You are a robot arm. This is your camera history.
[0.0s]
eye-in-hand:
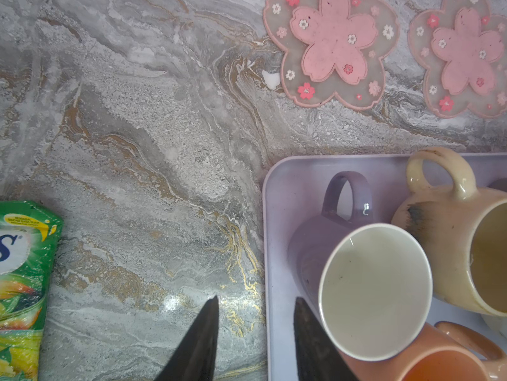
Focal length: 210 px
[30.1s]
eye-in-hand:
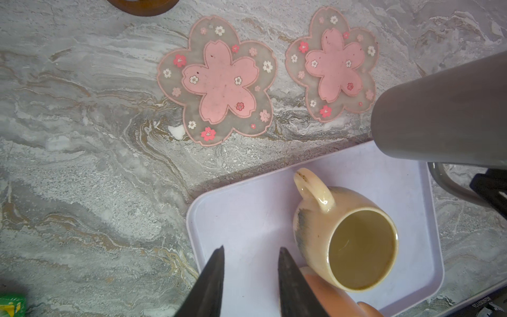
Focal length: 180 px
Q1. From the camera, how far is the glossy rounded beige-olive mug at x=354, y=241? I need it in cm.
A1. 22.6

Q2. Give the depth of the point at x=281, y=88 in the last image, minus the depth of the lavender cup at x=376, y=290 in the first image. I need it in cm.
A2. 6.4

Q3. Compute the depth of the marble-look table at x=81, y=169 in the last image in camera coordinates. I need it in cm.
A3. 20.9

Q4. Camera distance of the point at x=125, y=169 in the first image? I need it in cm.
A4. 20.8

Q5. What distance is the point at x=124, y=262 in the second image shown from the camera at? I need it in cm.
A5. 22.1

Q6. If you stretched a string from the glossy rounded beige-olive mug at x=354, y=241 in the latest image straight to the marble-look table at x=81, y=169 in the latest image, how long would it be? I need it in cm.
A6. 34.1

